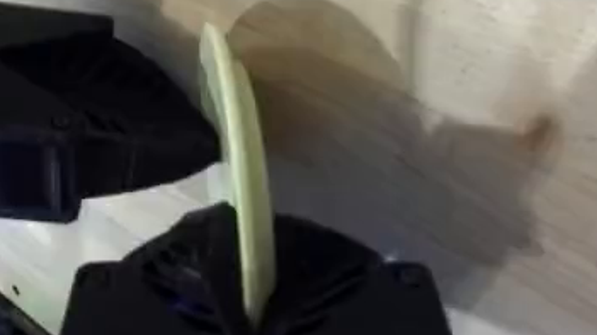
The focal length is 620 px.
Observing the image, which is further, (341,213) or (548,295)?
(341,213)

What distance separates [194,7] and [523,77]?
0.388ft

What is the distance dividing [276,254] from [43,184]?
0.260 feet

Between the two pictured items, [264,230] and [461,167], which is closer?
[264,230]

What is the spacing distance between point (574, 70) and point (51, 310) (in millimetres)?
363

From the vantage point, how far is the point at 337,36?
0.661 ft

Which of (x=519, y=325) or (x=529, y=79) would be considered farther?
(x=519, y=325)

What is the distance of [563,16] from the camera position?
164 millimetres

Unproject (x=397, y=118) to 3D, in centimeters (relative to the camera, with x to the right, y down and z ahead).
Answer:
(3.1, -1.6, 20.2)

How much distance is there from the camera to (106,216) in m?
0.323

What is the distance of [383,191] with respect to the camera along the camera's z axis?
0.217 m

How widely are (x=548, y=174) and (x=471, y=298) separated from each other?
0.055 meters

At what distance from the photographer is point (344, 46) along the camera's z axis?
0.202 m

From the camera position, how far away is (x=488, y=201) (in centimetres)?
19.7

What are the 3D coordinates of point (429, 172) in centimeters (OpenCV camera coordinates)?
(4.2, 0.2, 20.4)

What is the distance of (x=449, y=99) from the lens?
0.190 m

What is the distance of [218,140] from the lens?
22.8 cm
